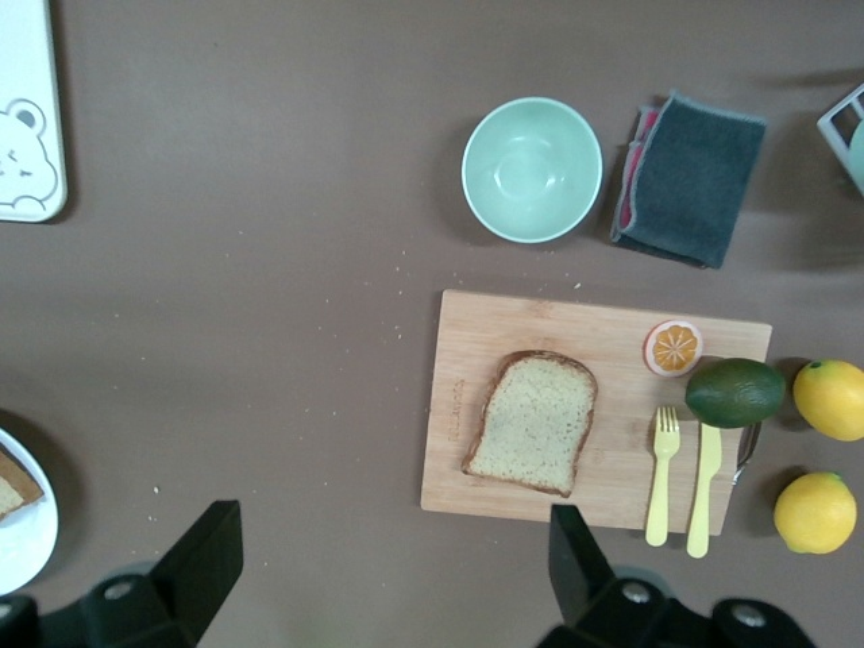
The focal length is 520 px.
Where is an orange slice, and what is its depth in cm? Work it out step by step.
Pixel: (672, 343)
Opposite edges: (644, 348), (702, 348)
Size in the image = 702 - 644 = 58 px
True size ≈ 5.7 cm
Depth = focal length · true size / size in the image = 520 · 5.7 / 58 = 51.1 cm
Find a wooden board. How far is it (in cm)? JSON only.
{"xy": [481, 327], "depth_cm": 51.4}
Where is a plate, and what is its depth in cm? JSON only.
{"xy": [29, 532], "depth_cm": 55.7}
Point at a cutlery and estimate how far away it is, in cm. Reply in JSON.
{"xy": [667, 435], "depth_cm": 52.5}
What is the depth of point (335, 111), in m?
0.485
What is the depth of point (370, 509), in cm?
57.6
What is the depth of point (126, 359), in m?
0.541
